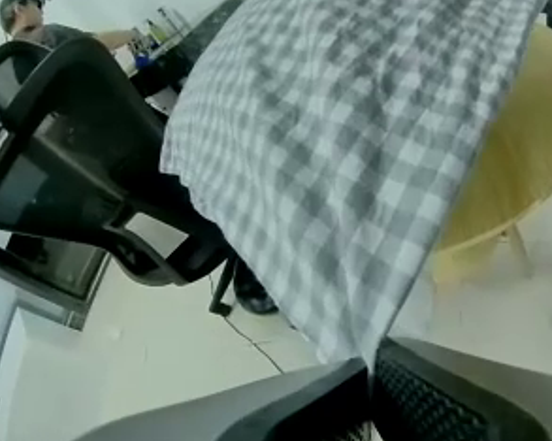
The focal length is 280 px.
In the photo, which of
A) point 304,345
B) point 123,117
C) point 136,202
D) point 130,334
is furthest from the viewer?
point 130,334

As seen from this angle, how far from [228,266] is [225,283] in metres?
0.085

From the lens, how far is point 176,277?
90.0 cm

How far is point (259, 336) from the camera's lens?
3.902 feet

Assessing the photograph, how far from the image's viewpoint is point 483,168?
0.241 m

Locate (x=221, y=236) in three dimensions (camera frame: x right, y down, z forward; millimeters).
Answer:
(-164, 48, 881)

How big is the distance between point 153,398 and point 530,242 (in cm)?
184.2

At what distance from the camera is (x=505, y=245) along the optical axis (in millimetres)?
724

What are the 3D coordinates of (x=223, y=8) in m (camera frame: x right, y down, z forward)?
(-0.313, -1.004, 1.219)

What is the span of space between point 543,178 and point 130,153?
789 mm

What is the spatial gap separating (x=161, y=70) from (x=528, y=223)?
1.672 meters

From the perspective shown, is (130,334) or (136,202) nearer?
(136,202)

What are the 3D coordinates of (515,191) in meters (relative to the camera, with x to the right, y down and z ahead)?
(0.225, -0.027, 0.207)

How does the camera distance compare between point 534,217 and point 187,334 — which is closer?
point 534,217

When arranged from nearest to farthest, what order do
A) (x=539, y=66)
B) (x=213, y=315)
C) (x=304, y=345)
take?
1. (x=539, y=66)
2. (x=304, y=345)
3. (x=213, y=315)

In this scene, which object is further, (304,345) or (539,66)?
(304,345)

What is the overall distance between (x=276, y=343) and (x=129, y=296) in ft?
4.429

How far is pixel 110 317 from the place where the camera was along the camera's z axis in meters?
2.038

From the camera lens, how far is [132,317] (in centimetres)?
184.5

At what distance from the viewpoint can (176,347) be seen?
146.7cm

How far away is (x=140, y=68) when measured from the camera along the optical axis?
1353 millimetres

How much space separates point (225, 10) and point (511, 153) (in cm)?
147.5

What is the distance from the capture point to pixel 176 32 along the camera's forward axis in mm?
1598
